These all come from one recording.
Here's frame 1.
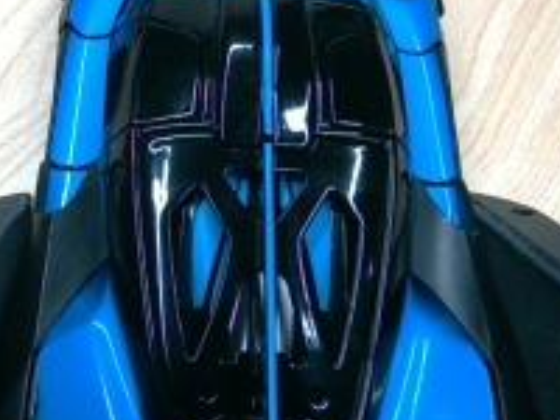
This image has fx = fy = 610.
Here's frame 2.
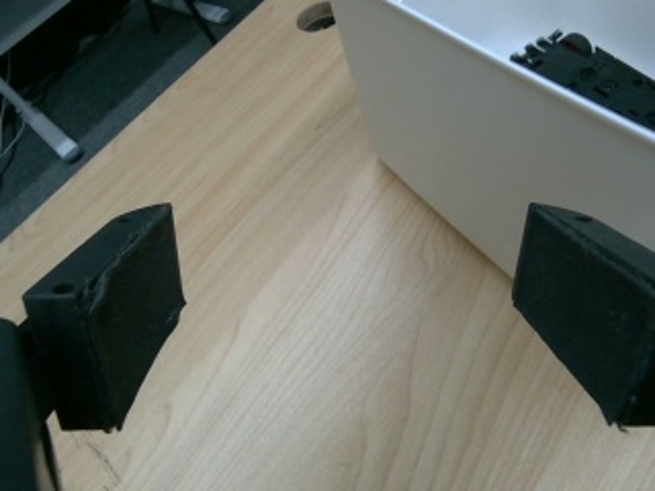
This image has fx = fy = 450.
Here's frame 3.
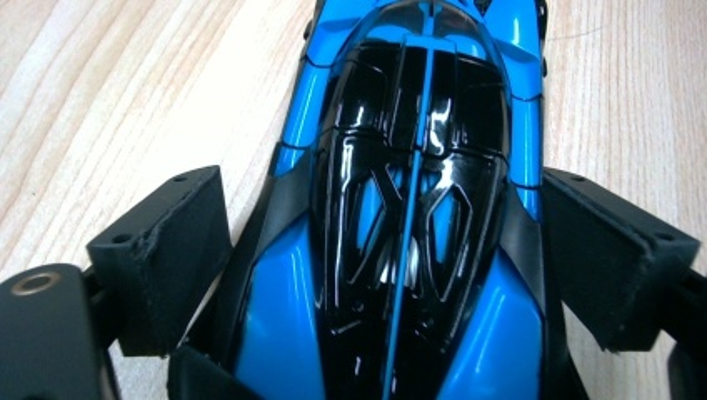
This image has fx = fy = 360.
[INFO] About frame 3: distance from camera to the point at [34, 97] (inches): 4.6
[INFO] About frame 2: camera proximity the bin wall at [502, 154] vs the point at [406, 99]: bin wall at [502, 154]
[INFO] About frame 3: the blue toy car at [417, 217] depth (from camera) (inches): 2.9
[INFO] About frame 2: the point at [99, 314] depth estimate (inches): 2.7
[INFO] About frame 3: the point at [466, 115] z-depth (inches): 3.2
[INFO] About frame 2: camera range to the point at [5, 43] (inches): 57.4
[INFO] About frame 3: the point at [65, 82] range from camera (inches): 4.7
